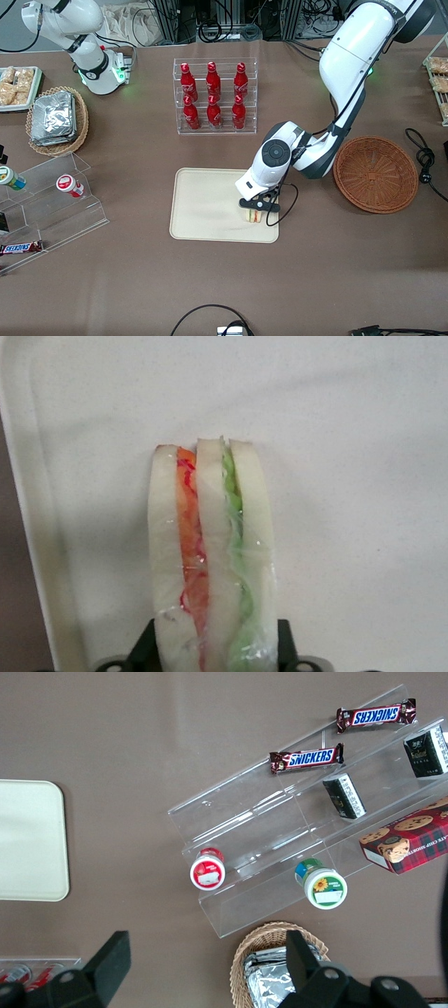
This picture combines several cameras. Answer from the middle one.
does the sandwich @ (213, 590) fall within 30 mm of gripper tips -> No
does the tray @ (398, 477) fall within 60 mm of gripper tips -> No
